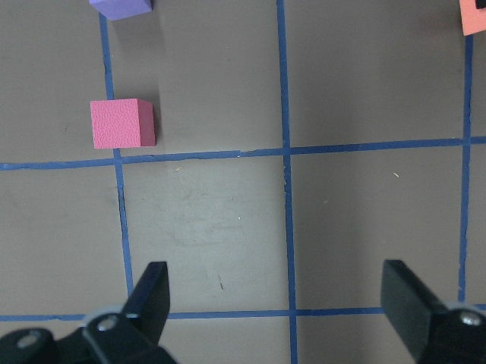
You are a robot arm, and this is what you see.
- the orange block @ x=473, y=17 z distance from camera (mm): 403
- grip width for the pinkish-red block @ x=122, y=123 (mm): 78
